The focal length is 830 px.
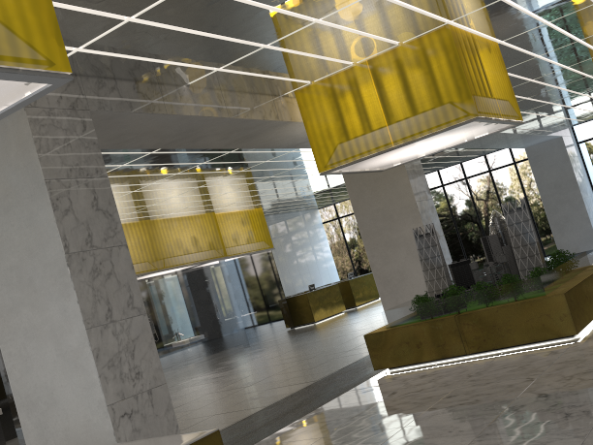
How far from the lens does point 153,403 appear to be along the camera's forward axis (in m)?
10.9

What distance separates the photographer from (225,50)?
1295 centimetres

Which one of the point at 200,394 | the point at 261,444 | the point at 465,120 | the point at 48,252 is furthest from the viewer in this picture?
the point at 200,394

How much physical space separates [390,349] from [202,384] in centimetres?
864

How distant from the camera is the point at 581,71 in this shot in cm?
2750

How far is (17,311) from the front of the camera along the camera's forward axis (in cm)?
1065

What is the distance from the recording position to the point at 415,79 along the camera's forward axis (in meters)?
16.4

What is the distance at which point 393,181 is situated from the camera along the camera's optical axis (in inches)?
902

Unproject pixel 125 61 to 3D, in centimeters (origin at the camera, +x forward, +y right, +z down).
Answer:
(1175, -238, -231)

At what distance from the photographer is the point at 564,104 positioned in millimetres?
34934

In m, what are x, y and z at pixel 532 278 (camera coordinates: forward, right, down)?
(16.52, 4.06, 1.04)

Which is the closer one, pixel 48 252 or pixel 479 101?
pixel 48 252

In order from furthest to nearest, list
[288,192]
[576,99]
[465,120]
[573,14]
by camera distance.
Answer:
1. [288,192]
2. [576,99]
3. [573,14]
4. [465,120]

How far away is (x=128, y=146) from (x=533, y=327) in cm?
783

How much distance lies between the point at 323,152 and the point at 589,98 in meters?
21.2

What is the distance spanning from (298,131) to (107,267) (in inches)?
347

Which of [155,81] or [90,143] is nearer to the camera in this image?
[90,143]

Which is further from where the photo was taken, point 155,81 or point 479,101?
point 479,101

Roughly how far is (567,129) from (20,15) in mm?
41827

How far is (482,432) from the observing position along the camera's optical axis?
34.2 ft

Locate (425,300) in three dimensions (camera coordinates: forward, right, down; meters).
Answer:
(17.69, 2.45, 1.56)

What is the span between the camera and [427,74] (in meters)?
16.3

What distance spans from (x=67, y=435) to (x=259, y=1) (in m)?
6.25
